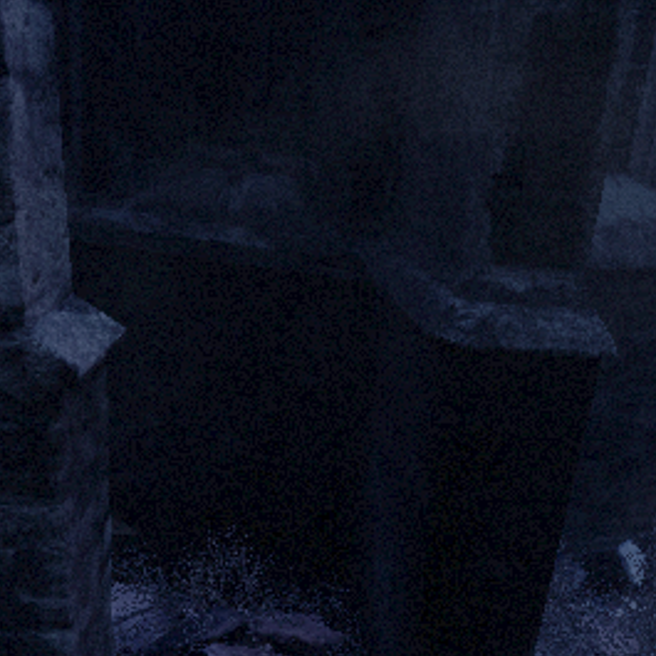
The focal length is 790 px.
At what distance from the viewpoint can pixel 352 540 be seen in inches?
184

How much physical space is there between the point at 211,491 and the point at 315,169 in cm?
209

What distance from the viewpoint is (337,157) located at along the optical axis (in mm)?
4731

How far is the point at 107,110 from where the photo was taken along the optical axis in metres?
4.92

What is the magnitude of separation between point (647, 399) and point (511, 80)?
297 centimetres

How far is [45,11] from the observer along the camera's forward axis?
3.05 meters

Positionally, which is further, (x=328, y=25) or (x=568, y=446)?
(x=328, y=25)

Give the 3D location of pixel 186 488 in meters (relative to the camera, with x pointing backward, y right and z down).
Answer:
(-4.89, -0.90, 1.01)

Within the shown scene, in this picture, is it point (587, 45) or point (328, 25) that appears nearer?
point (587, 45)

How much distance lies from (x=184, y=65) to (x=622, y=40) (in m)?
2.79

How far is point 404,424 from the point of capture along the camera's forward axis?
12.2ft

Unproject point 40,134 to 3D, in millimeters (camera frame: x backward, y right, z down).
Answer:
(-3001, -1120, -745)

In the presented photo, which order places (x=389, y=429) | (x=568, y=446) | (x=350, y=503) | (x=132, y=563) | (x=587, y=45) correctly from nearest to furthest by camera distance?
(x=587, y=45), (x=568, y=446), (x=389, y=429), (x=350, y=503), (x=132, y=563)

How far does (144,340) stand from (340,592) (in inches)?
75.7

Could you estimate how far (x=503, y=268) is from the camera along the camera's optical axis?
3.32m

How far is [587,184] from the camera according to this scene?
3.27 m

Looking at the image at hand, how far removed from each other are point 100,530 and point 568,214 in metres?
2.48

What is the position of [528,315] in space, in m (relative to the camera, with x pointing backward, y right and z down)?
(-3.27, 0.79, -0.05)

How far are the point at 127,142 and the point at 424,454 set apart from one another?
2.83 meters

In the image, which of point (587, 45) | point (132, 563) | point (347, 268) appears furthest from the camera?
point (132, 563)

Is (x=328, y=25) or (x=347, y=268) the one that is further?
(x=328, y=25)

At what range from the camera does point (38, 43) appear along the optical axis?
9.73 ft

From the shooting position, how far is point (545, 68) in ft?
10.2
